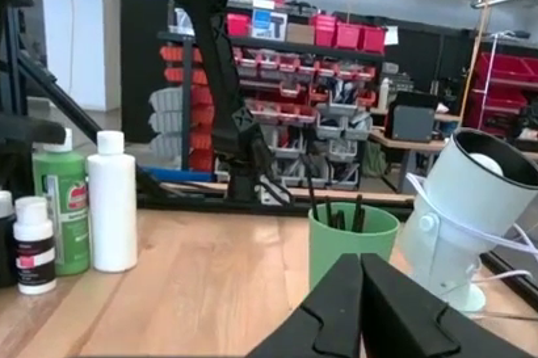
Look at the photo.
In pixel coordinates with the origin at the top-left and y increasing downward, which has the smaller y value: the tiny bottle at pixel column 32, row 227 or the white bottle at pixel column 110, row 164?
the white bottle
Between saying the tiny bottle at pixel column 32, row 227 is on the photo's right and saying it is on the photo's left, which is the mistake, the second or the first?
the first
